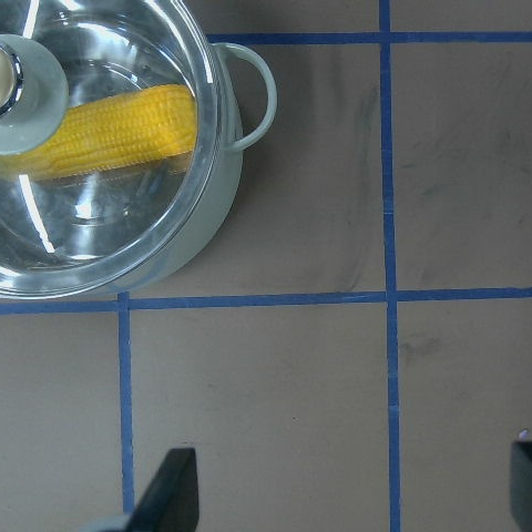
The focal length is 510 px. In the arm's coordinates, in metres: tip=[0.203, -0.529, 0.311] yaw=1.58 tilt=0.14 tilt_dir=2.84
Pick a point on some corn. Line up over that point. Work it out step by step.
Corn: at (143, 126)
Going straight down, the gripper lands at: (312, 342)
Gap right in the image ~ -0.123 m
Gap up in the image ~ 0.169 m
Image right, in the arm's axes = (cos(yaw), sin(yaw)) = (cos(1.58), sin(1.58)) = (-0.009, 1.000)
Image up, in the arm's axes = (-sin(yaw), cos(yaw)) = (-1.000, -0.009)
Move = gap right * image right + gap up * image up = -0.123 * (-0.009, 1.000) + 0.169 * (-1.000, -0.009) = (-0.168, -0.125) m
Target = tip + move = (0.203, -0.529) + (-0.168, -0.125) = (0.035, -0.654) m
Length of the move = sqrt((-0.168)**2 + (-0.125)**2) = 0.209 m
Lined up to begin with (within 0.02 m)? 0.209 >= 0.02, so no
